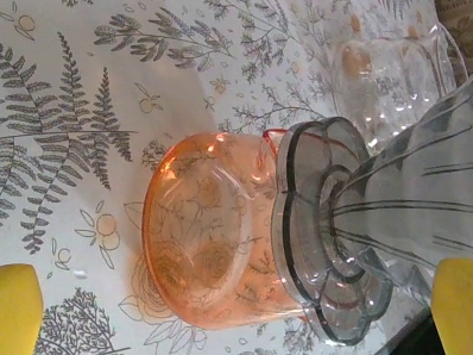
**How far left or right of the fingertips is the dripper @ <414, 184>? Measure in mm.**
59 mm right to line up with the dripper @ <414, 184>.

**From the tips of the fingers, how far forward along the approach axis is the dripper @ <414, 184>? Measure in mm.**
Estimated 56 mm.

